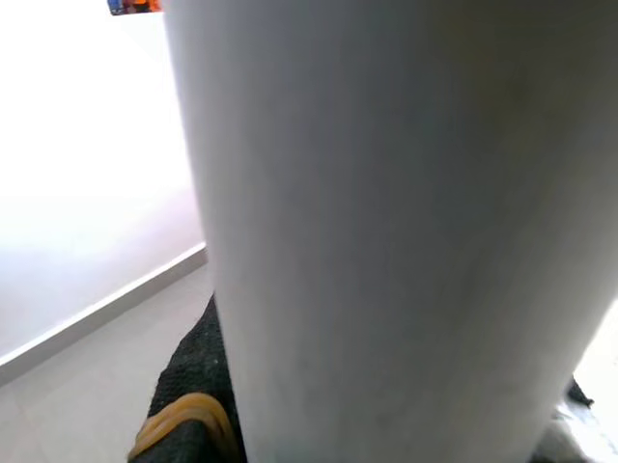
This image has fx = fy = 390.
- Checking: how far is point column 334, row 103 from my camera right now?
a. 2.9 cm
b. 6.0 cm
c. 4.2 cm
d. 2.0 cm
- c. 4.2 cm
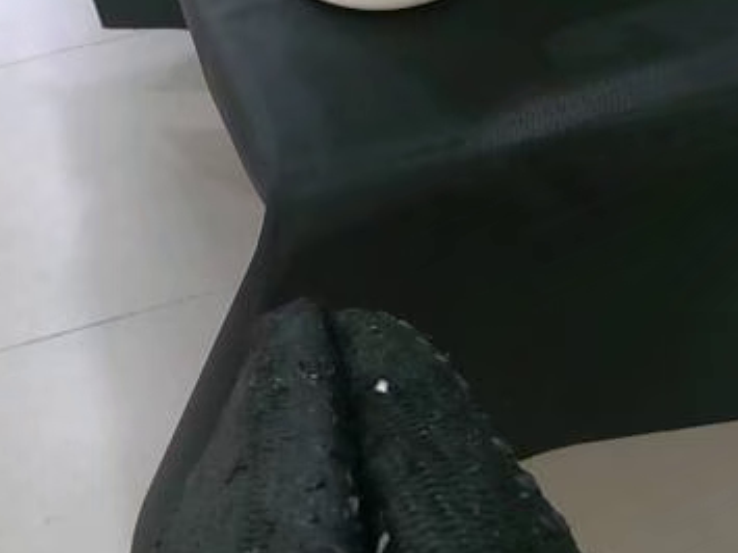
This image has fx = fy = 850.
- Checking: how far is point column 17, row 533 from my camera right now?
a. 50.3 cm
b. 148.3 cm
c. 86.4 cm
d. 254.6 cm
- c. 86.4 cm
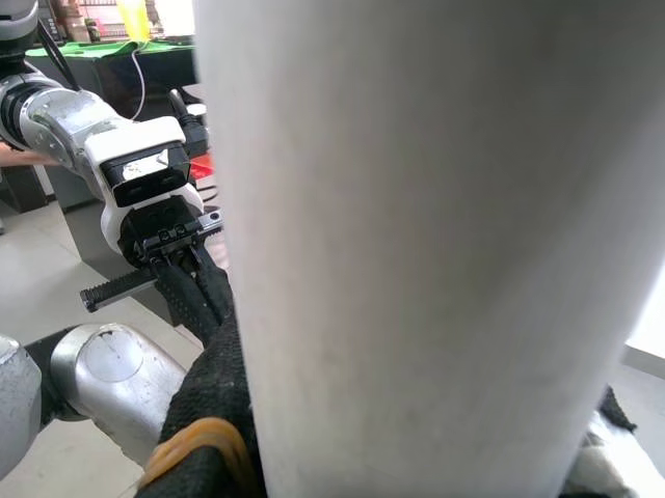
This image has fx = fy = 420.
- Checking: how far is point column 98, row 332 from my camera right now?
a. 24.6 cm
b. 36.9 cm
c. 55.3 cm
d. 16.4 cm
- b. 36.9 cm
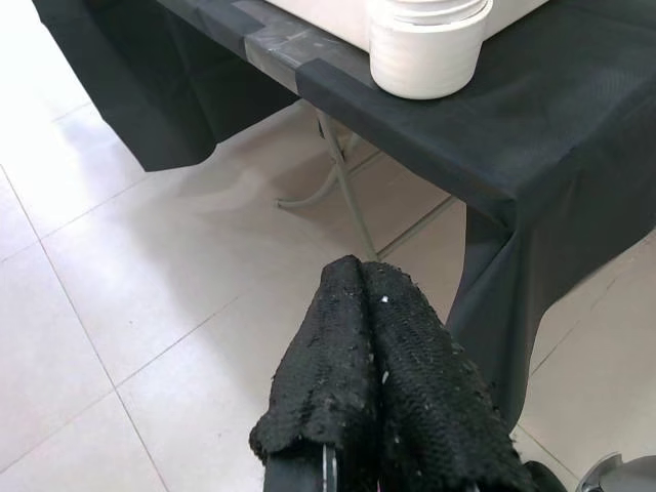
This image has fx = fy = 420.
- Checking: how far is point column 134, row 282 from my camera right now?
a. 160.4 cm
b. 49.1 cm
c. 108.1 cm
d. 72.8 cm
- c. 108.1 cm
